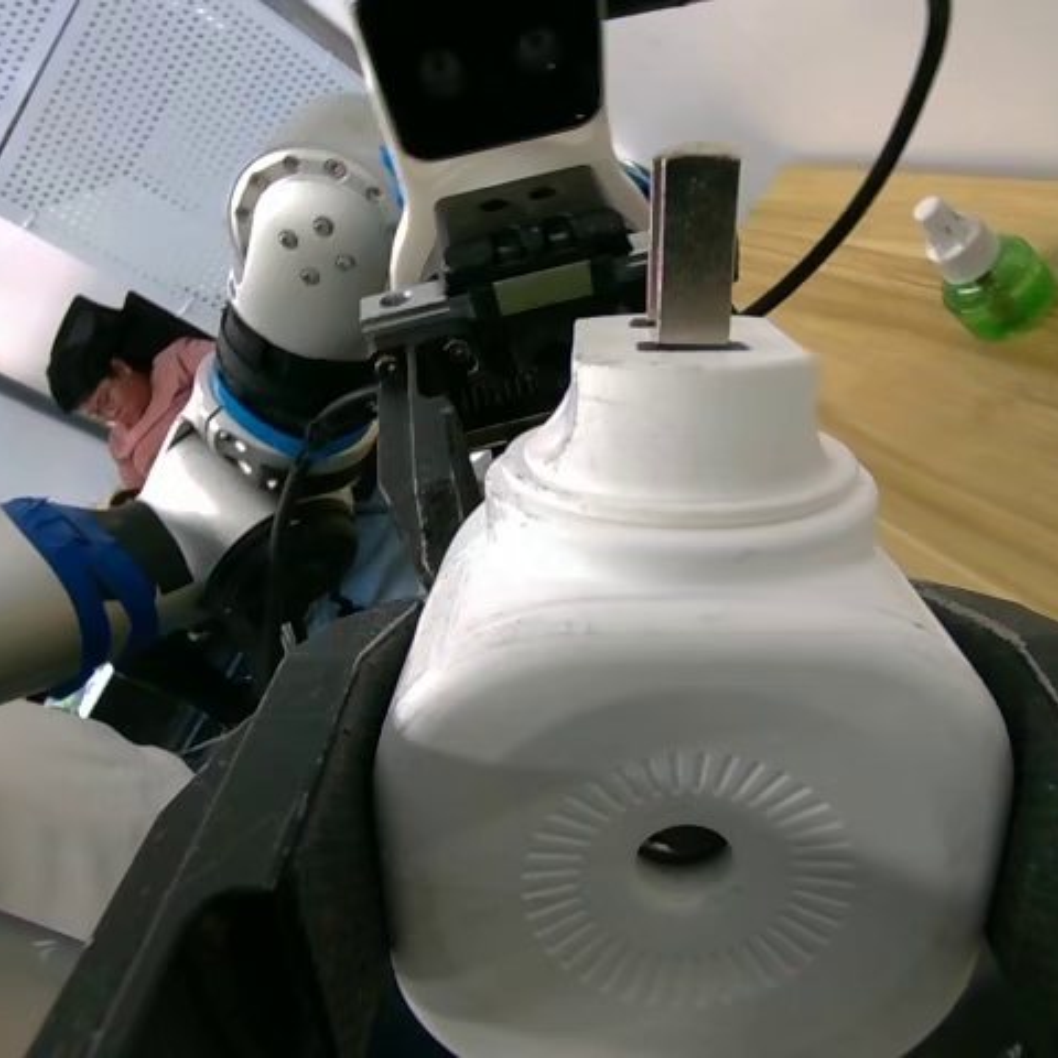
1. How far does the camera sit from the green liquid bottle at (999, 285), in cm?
~41.2 cm
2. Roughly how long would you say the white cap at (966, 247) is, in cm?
~4.6 cm
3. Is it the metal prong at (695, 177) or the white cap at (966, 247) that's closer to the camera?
the metal prong
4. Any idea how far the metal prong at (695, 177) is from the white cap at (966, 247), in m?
~0.382 m
